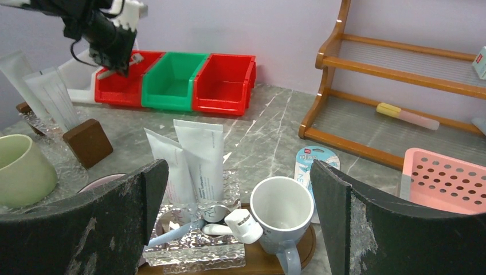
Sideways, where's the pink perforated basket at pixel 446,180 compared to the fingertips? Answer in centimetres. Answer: 30.3 centimetres to the right, roughly.
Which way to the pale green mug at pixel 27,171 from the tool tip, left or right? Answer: Left, no doubt.
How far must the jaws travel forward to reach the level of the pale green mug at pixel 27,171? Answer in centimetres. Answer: 11.4 centimetres or so.
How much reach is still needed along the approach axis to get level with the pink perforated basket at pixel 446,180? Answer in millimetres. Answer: That'd be 107 millimetres.
